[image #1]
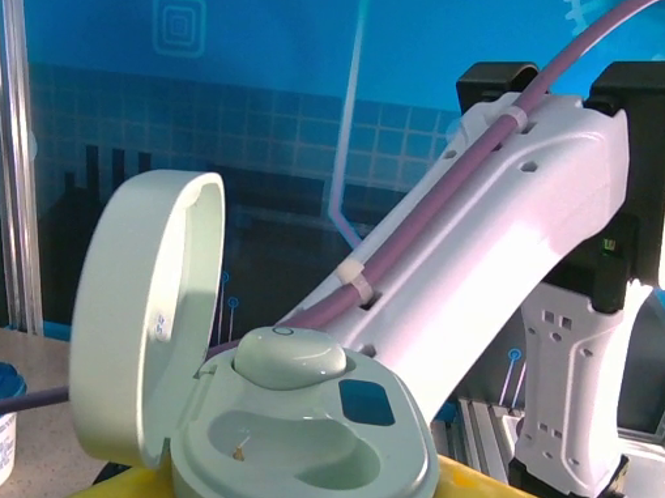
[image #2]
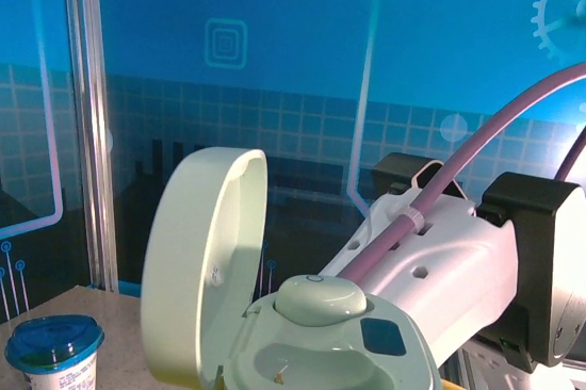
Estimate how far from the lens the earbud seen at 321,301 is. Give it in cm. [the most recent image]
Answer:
9.0
